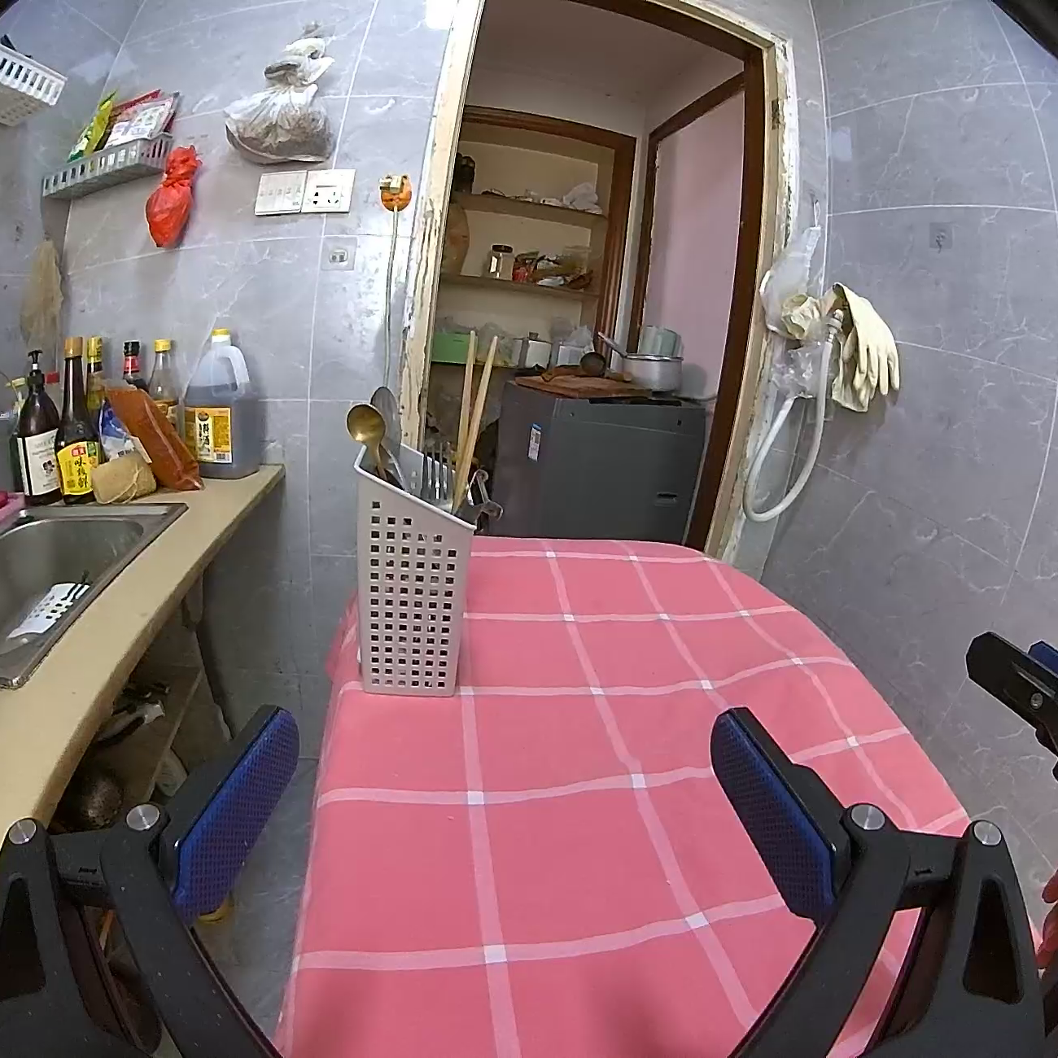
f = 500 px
1. Which has the lower depth value, the grey cabinet near (595, 472) or the pink checked cloth near (595, 774)?
The pink checked cloth is nearer.
2. How much jaw opening does the white perforated utensil holder near (414, 597) require in cm?
7.2 cm wide.
3. Of the doorway near (690, 244) and the white perforated utensil holder near (414, 597), which is a longer way from the camera?
the doorway
